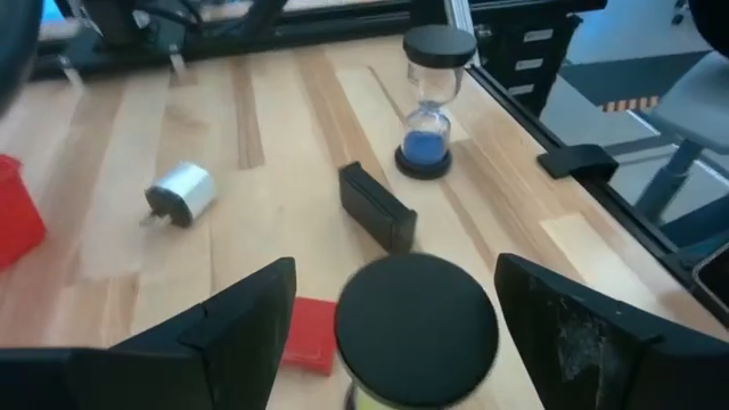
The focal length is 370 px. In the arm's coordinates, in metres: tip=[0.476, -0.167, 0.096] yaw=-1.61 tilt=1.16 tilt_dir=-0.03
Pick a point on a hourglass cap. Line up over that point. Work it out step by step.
Hourglass cap: at (416, 313)
Where the gripper would land: (401, 272)
Gap right in the image ≈ 0.003 m
Gap up in the image ≈ -0.015 m
Image right, in the arm's axes = (cos(yaw), sin(yaw)) = (cos(-1.61), sin(-1.61)) = (-0.039, -0.999)
Image up, in the arm's axes = (-sin(yaw), cos(yaw)) = (0.999, -0.039)
Move = gap right × image right + gap up × image up = 0.003 × (-0.039, -0.999) + (-0.015) × (0.999, -0.039) = (-0.015, -0.002) m
Target = tip + move = (0.476, -0.167) + (-0.015, -0.002) = (0.461, -0.169) m
Distance to move = √((-0.015)² + (-0.002)²) = 0.015 m
Lined up to begin with (within 0.02 m)? 0.015 < 0.02, so yes
